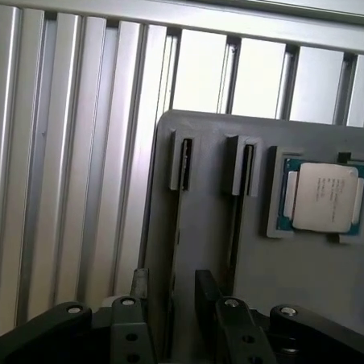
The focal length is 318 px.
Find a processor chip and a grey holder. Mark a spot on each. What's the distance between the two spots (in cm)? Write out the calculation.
Processor chip: pixel (322, 196), depth ~ 19.6 cm
Grey holder: pixel (276, 273), depth ~ 21.2 cm
Offset in the image plane ~ 5.6 cm
Depth offset = 21.2 - 19.6 = 1.6 cm
Total distance = sqrt(offset in the image plane**2 + depth offset**2) = sqrt(5.6**2 + 1.6**2) = 5.8 cm
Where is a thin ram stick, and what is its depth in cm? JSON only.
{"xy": [184, 164], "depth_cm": 18.3}
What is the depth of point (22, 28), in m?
0.21
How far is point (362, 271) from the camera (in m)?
0.21
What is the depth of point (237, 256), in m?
0.19
